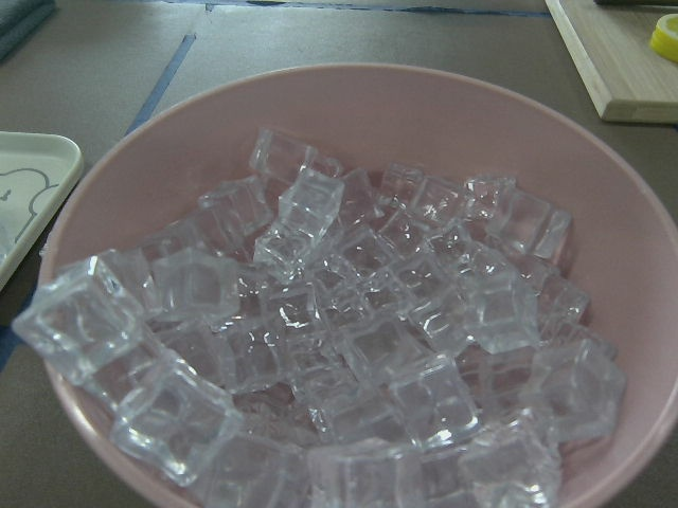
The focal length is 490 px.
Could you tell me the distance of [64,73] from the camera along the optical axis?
0.411 m

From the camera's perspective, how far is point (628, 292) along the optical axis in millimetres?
172

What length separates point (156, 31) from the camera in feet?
1.512

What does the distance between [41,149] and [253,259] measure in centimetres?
22.1

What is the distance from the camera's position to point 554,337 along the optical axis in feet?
0.586

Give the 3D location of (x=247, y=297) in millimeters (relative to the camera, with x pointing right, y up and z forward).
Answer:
(-37, -16, 195)

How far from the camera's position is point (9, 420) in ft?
0.708

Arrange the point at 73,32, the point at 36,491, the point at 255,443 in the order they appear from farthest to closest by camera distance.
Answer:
1. the point at 73,32
2. the point at 36,491
3. the point at 255,443

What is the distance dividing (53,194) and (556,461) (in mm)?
298

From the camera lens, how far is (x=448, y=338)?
7.47 inches

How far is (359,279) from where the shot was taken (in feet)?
0.699

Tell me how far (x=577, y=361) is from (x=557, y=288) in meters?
0.048

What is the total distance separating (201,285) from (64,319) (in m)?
0.056

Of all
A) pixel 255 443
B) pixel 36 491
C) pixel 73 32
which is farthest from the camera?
pixel 73 32

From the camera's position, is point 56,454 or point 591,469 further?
point 56,454

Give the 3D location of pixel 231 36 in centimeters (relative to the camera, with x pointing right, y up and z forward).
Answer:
(-9.9, 20.3, 45.3)

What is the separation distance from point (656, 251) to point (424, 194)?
0.342ft

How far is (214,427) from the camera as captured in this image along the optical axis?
0.123 m

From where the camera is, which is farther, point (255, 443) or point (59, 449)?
point (59, 449)

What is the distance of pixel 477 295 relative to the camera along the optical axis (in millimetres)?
190

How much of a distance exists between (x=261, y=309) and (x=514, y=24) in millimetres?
413

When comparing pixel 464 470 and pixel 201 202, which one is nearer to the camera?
pixel 464 470

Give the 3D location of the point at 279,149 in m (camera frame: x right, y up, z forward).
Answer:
(-0.028, 0.050, 0.229)
